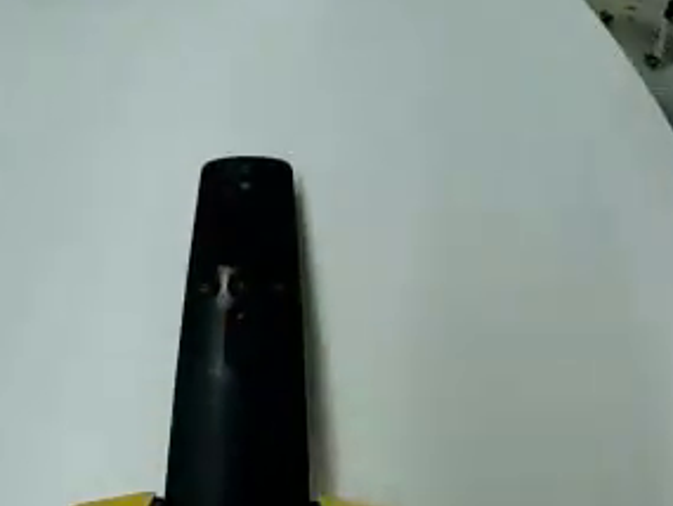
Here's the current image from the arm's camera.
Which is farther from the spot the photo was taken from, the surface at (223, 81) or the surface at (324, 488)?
the surface at (223, 81)
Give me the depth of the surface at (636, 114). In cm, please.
approximately 26.9 cm
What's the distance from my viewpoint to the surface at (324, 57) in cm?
approximately 26.4 cm
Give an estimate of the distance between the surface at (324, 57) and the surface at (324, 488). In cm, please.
approximately 21.7 cm
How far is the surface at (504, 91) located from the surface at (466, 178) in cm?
approximately 7.9 cm
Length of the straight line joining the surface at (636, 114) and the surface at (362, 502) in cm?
approximately 27.7 cm
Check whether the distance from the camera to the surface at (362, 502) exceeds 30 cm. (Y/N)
N
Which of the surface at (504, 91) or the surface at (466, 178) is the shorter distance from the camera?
the surface at (466, 178)
